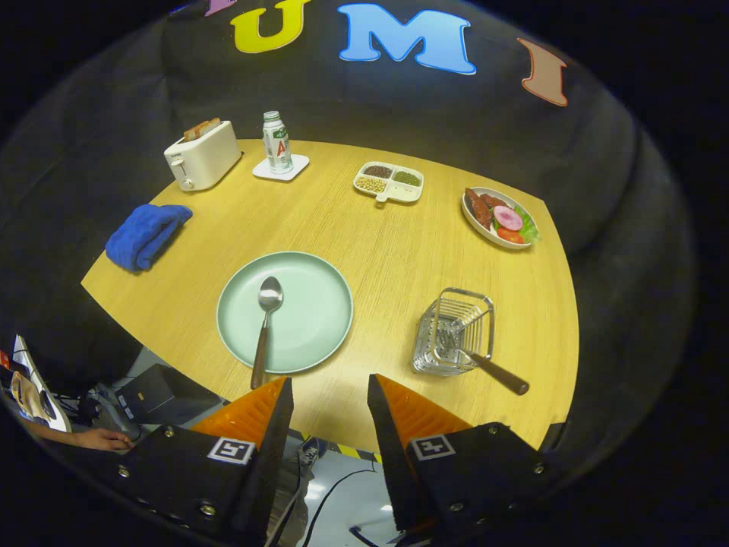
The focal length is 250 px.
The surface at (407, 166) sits 0.65 m from the camera.
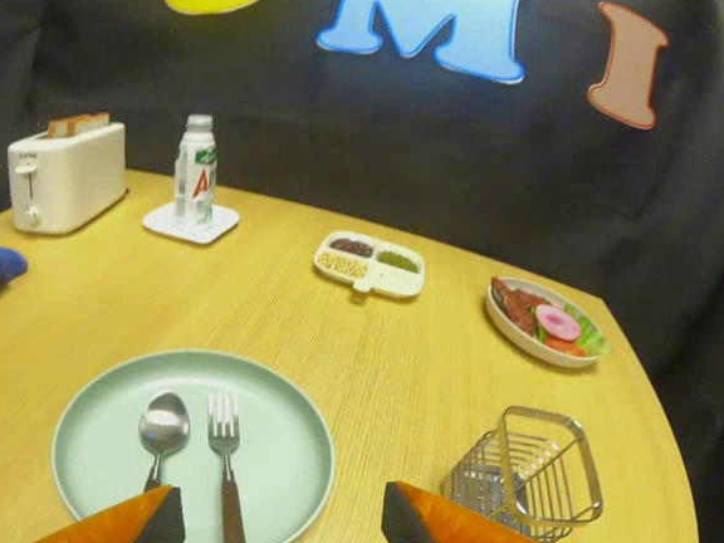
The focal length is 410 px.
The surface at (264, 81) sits 0.74 m from the camera.
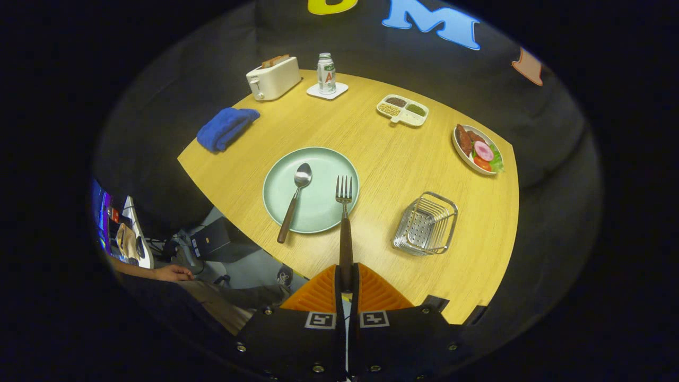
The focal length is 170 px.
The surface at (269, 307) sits 0.07 m from the camera.
